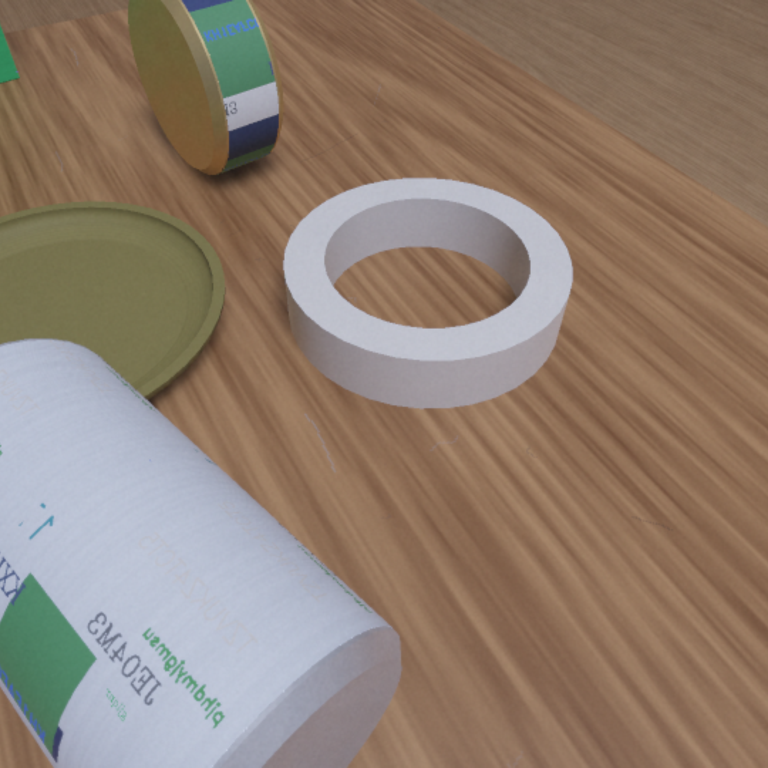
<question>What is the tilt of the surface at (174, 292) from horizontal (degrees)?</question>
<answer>0°</answer>
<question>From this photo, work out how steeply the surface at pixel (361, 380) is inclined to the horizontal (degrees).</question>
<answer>90°</answer>
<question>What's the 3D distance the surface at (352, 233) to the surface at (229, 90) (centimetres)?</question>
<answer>7.7 centimeters</answer>
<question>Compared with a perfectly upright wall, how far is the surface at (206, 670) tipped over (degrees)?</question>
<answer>84°</answer>
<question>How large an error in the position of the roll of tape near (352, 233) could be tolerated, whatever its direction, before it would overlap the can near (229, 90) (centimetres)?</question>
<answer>5.2 centimeters</answer>
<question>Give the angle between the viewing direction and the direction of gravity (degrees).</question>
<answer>42°</answer>
